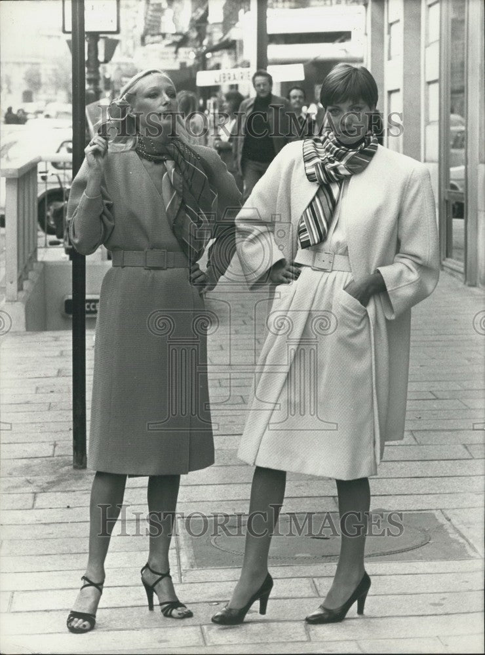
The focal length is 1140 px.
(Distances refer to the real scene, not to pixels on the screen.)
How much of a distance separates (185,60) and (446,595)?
22633 millimetres

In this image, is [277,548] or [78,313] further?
[78,313]

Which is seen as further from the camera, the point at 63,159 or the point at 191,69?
the point at 191,69

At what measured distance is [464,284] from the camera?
39.9ft

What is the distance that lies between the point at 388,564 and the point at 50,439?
2.51 m

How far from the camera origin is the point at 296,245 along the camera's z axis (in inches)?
152

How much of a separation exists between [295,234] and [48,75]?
88.5ft

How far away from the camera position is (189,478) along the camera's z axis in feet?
18.2

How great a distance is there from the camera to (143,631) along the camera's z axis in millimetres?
3688

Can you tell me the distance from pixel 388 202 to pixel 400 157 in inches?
7.2

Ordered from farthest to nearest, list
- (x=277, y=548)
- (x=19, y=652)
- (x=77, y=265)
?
(x=77, y=265), (x=277, y=548), (x=19, y=652)

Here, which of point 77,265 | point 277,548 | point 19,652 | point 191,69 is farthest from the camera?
point 191,69

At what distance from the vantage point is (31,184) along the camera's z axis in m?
10.9

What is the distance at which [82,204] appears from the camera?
3.71 metres

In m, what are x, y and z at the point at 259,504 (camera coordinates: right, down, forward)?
(0.06, 0.59, 3.79)

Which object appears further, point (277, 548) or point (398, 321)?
point (277, 548)

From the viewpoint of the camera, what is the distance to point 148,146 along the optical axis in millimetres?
3805

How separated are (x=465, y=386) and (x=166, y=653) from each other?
14.1 ft

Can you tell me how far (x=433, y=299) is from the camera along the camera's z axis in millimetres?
11273

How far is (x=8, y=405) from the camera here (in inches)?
275

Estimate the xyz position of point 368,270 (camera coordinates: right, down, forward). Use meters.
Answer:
(0.41, -0.19, 3.72)

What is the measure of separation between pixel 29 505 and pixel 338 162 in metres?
2.35

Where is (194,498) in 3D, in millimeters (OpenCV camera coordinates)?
(-217, 782, 5199)
